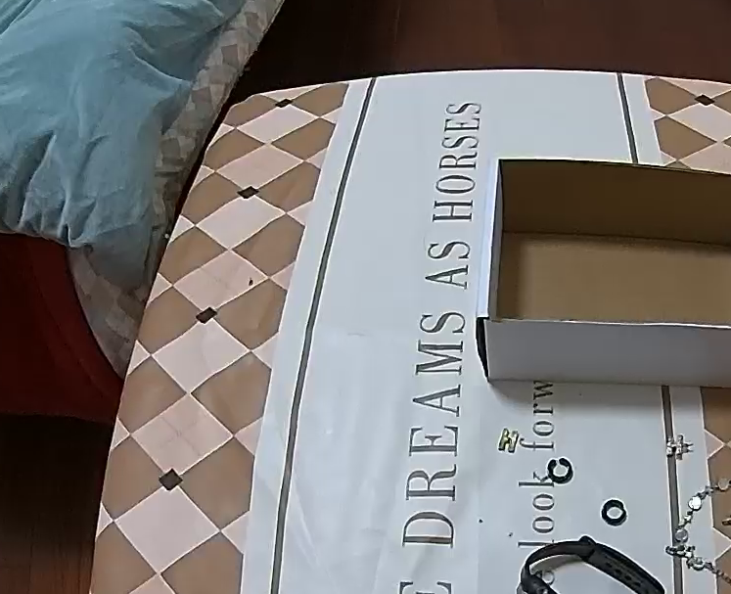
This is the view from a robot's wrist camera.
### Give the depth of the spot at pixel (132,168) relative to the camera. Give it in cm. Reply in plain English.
The photo places the spot at pixel (132,168) at a depth of 48.4 centimetres.

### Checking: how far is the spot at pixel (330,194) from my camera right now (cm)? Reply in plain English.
Looking through the camera, the spot at pixel (330,194) is about 47.1 centimetres away.

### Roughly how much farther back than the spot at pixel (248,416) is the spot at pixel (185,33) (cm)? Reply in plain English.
Depth-wise, the spot at pixel (185,33) exceeds the spot at pixel (248,416) by 20.8 centimetres.

